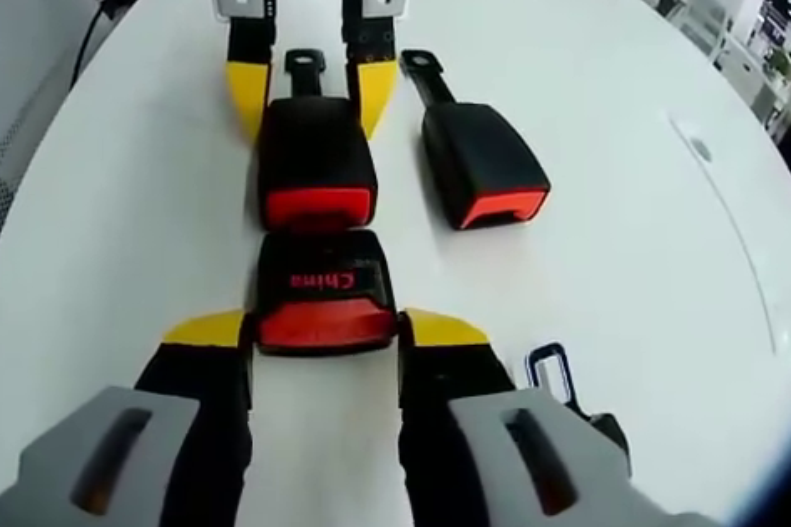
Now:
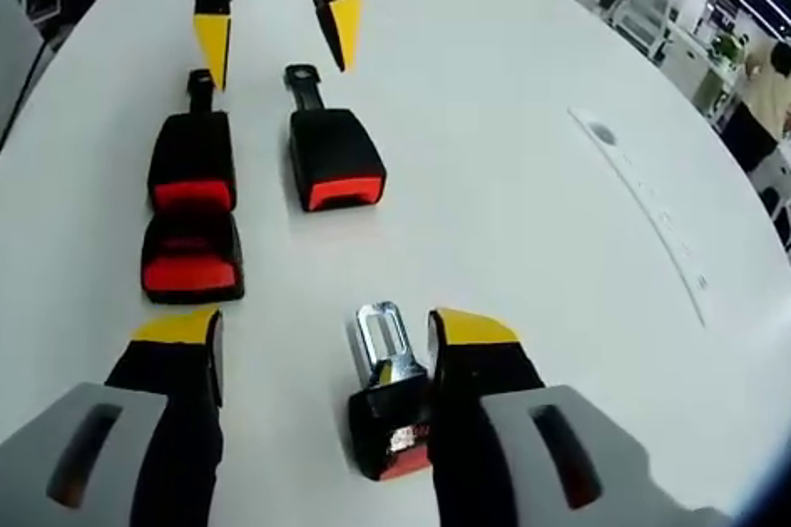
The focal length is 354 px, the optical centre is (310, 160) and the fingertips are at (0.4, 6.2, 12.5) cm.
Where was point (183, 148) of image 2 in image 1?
[301, 144]
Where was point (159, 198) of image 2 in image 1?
[275, 206]
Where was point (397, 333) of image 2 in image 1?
[562, 379]
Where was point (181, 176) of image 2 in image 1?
[306, 181]
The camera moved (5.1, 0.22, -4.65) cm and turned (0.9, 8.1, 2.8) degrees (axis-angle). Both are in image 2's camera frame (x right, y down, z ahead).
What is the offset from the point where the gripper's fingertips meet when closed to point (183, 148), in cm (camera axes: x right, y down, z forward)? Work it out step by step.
In image 1: (301, 144)
Lens distortion: too large to triangulate
Depth ~ 20.2 cm
Right of the camera ~ -7.6 cm
Down from the camera ~ -0.8 cm
Offset = (right, down, depth) - fingertips = (-7.6, -0.8, 20.2) - (0.4, 6.2, 12.5) = (-8.0, -7.0, 7.7) cm
Between the fingers? no
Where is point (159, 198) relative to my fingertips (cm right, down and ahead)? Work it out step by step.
In image 1: (275, 206)
Lens distortion: too large to triangulate
Depth ~ 18.6 cm
Right of the camera ~ -8.5 cm
Down from the camera ~ 2.1 cm
Offset = (right, down, depth) - fingertips = (-8.5, 2.1, 18.6) - (0.4, 6.2, 12.5) = (-8.9, -4.1, 6.1) cm
Between the fingers? no
